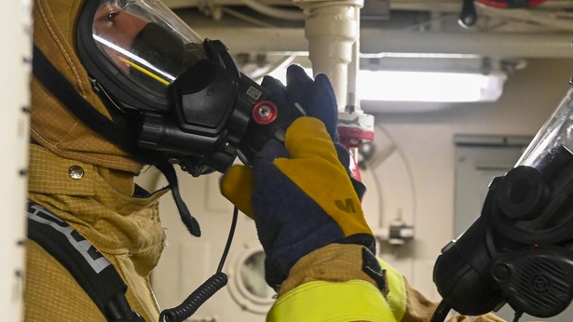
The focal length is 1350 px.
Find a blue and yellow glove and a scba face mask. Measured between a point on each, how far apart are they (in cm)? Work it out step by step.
Blue and yellow glove: at (301, 185), depth ≈ 122.5 cm
Scba face mask: at (550, 211), depth ≈ 125.5 cm
Gap in the image plane ≈ 23.1 cm
Depth gap = 125.5 - 122.5 = 3.0 cm
Distance = sqrt(gap in the image plane^2 + depth gap^2) = sqrt(23.1^2 + 3.0^2) = 23.3 cm
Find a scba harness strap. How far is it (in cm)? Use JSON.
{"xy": [105, 302], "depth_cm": 116.2}
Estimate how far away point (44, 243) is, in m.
1.160
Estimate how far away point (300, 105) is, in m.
1.317
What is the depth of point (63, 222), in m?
1.185
